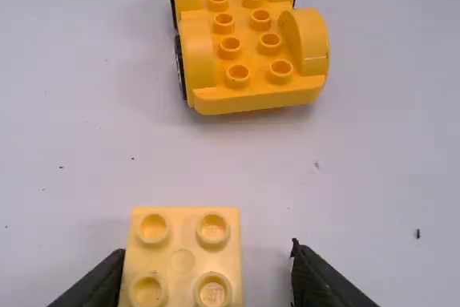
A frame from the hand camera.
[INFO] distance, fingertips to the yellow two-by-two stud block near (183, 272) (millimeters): 17
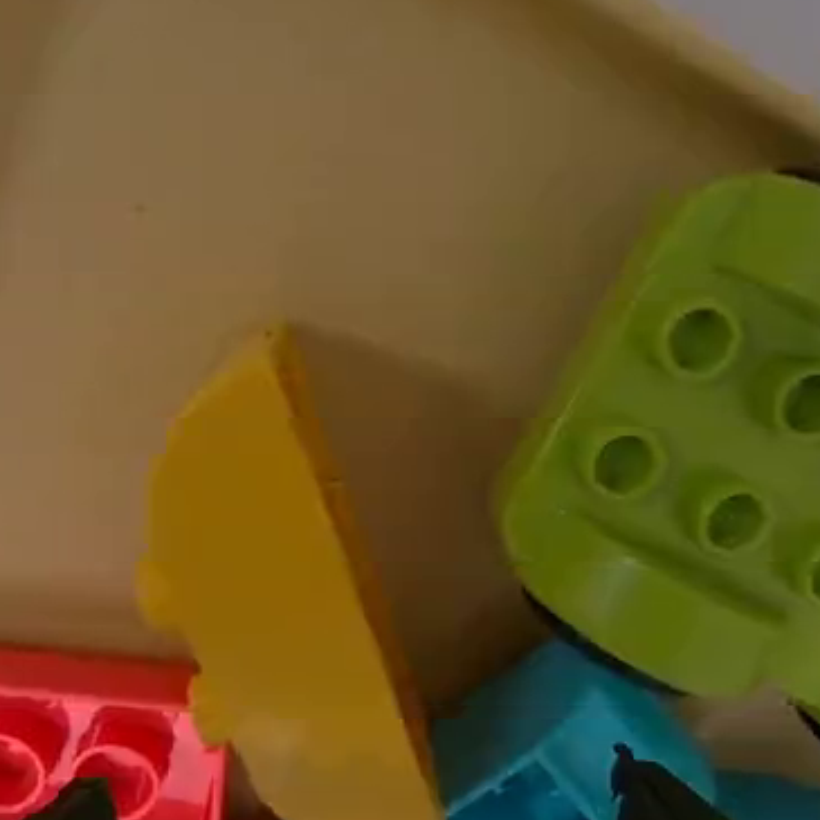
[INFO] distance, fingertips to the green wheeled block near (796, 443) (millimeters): 65
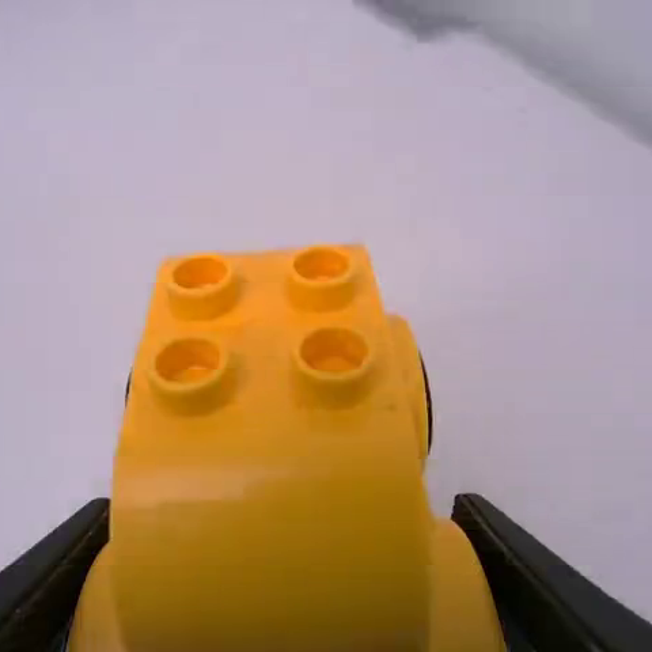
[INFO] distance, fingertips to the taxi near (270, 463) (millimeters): 43
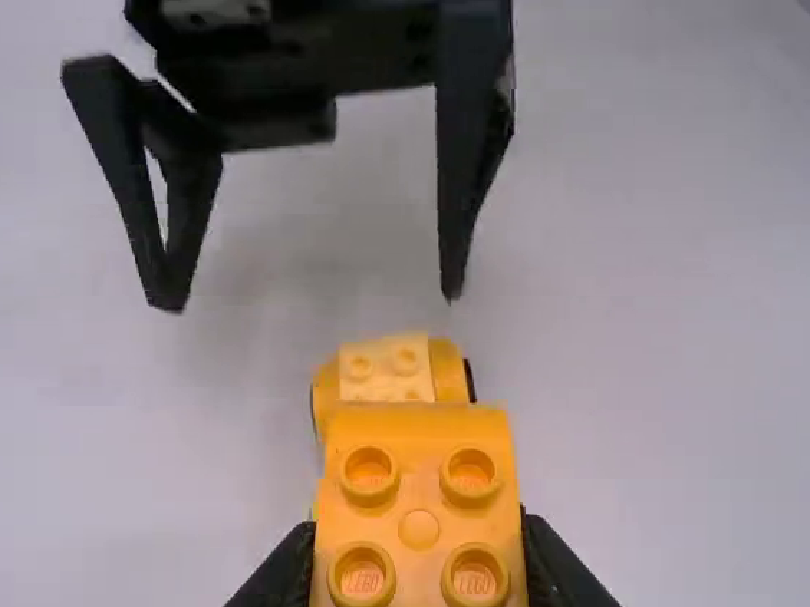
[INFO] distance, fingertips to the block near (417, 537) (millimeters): 13
